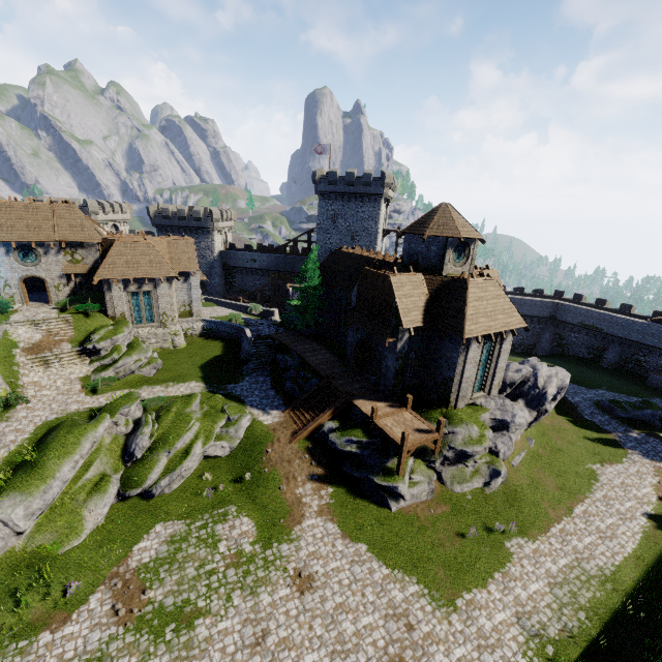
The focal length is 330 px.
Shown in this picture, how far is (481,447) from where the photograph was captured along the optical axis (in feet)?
70.2

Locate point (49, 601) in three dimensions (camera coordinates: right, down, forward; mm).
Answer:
(-12308, 11811, 14453)

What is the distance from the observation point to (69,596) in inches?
580

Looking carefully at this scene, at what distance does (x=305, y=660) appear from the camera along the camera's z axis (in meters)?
13.3

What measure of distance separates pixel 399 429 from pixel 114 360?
2399 cm

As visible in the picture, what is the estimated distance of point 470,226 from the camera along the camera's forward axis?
2466cm

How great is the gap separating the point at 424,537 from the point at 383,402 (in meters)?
8.58

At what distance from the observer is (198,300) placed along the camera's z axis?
38594mm

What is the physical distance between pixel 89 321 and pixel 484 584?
3601cm

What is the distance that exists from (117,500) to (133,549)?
3.72 m

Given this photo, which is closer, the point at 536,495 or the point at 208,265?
the point at 536,495

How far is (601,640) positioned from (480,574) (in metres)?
5.01

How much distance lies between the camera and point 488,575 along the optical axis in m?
16.9

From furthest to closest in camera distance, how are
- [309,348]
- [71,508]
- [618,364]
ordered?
[618,364] > [309,348] > [71,508]

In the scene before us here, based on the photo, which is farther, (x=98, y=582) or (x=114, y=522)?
(x=114, y=522)

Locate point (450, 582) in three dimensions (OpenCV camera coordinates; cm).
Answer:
(592, 1248, 1641)

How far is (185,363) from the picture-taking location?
32750 mm

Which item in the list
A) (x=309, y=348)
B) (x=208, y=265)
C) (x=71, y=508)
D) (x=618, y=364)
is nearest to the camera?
(x=71, y=508)

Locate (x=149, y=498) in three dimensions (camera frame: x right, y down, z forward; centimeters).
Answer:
(-1082, 996, 1973)

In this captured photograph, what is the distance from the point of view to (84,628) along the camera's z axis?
45.3 ft

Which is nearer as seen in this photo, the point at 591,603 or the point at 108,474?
the point at 591,603

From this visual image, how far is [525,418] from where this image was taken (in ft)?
79.6

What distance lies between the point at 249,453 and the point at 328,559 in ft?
27.9
